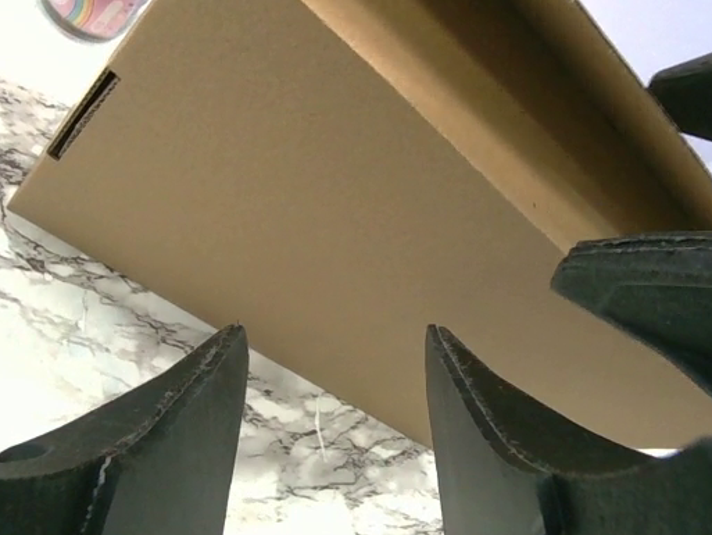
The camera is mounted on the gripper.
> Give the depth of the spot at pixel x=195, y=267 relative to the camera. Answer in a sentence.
The spot at pixel x=195, y=267 appears at a camera distance of 252 mm.
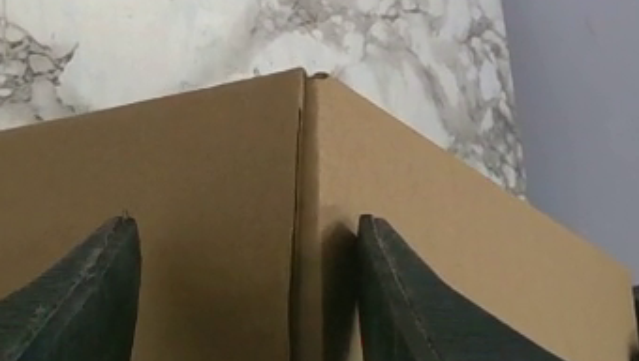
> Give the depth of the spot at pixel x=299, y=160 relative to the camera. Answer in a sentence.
The spot at pixel x=299, y=160 appears at a camera distance of 142 mm.
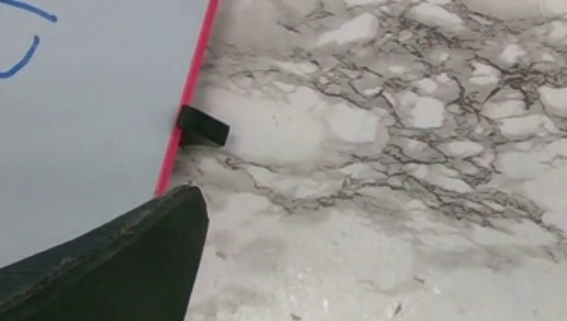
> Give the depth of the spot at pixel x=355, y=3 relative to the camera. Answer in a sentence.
The spot at pixel x=355, y=3 appears at a camera distance of 421 mm.
